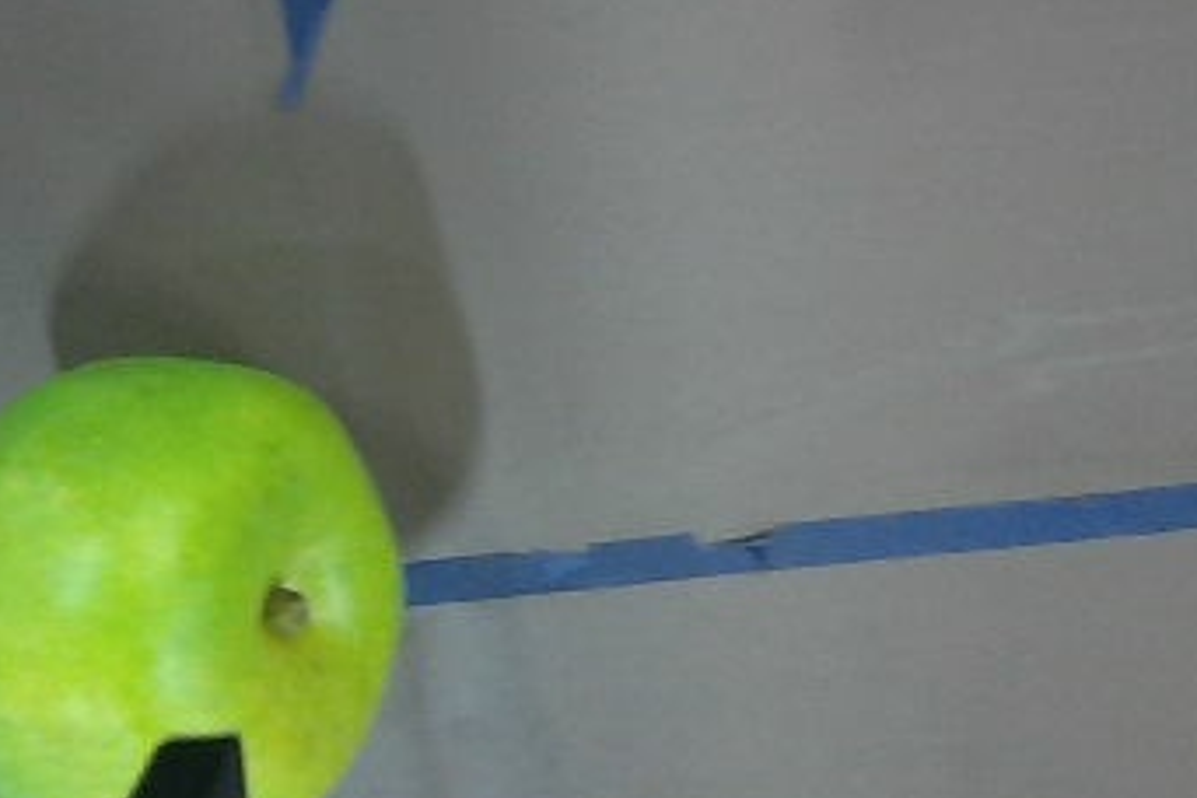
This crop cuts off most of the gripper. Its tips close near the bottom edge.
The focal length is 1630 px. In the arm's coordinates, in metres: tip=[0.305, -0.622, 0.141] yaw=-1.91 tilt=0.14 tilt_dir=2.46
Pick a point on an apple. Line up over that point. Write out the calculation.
Apple: pixel (152, 561)
Where the gripper would land: (713, 303)
Gap right in the image ~ -0.088 m
Gap up in the image ~ -0.022 m
Image right, in the arm's axes = (cos(yaw), sin(yaw)) = (cos(-1.91), sin(-1.91)) = (-0.333, -0.943)
Image up, in the arm's axes = (-sin(yaw), cos(yaw)) = (0.943, -0.333)
Move = gap right * image right + gap up * image up = -0.088 * (-0.333, -0.943) + (-0.022) * (0.943, -0.333) = (0.009, 0.090) m
New position = tip + move = (0.305, -0.622) + (0.009, 0.090) = (0.314, -0.532) m
Length of the move = sqrt(0.009**2 + 0.090**2) = 0.090 m
Already lined up (within 0.02 m)? 0.090 >= 0.02, so no
